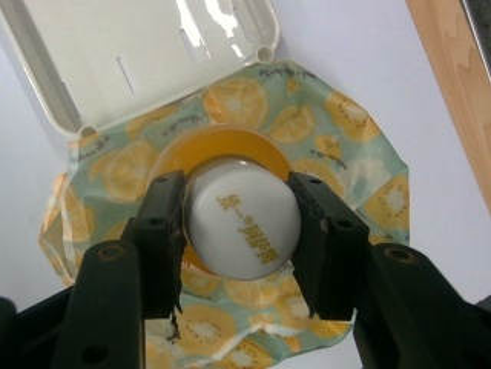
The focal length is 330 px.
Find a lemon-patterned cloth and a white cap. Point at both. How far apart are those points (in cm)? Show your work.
Lemon-patterned cloth: at (249, 326), depth ≈ 25.4 cm
White cap: at (241, 211), depth ≈ 9.0 cm
Difference in the image plane ≈ 10.4 cm
Depth difference = 25.4 − 9.0 = 16.4 cm
Total distance = √(difference in the image plane² + depth difference²) = √(10.4² + 16.4²) = 19.4 cm
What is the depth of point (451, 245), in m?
0.354
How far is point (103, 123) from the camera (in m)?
0.299
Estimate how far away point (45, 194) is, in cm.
30.3
